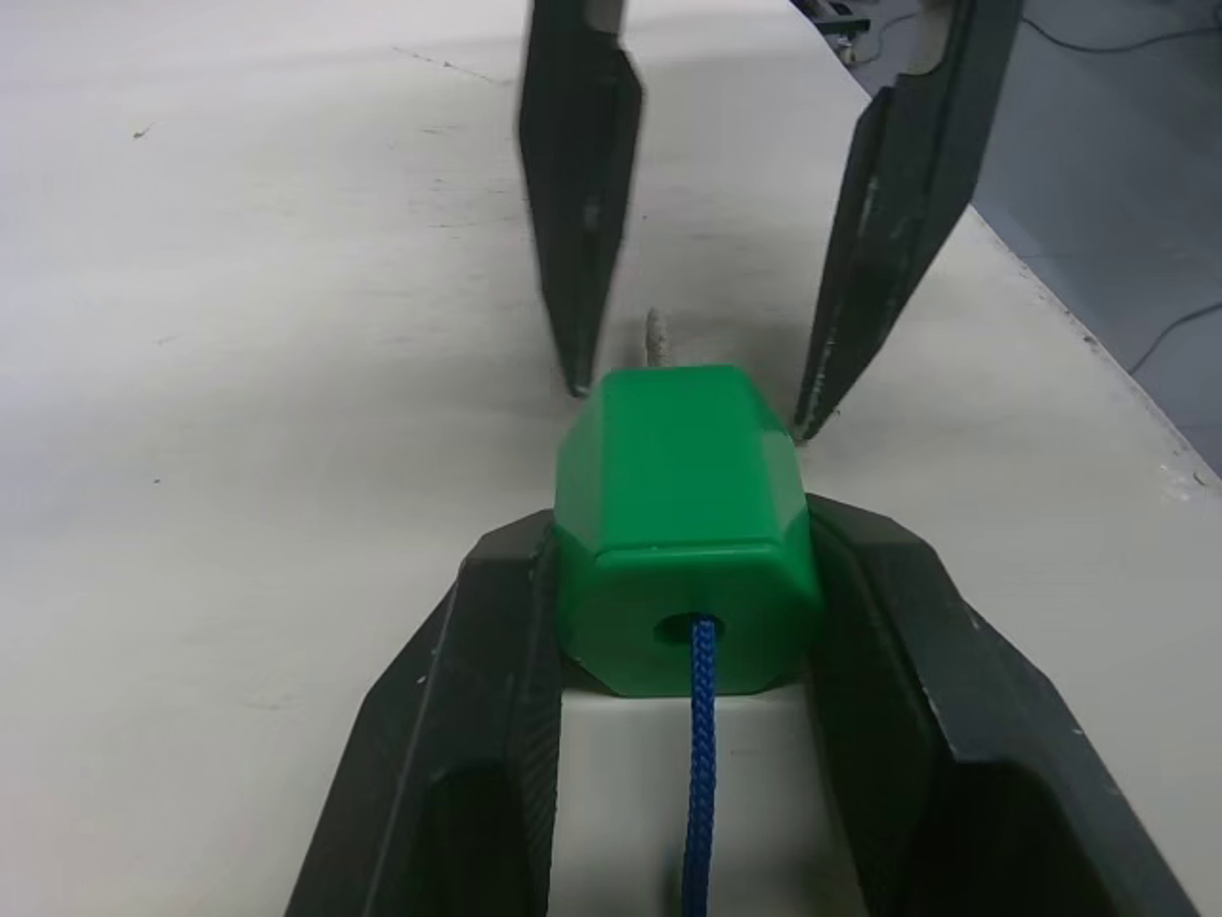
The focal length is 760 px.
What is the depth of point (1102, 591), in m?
0.099
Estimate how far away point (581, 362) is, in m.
0.117
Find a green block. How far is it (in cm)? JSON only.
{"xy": [684, 505], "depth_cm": 7.8}
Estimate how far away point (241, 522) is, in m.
0.112
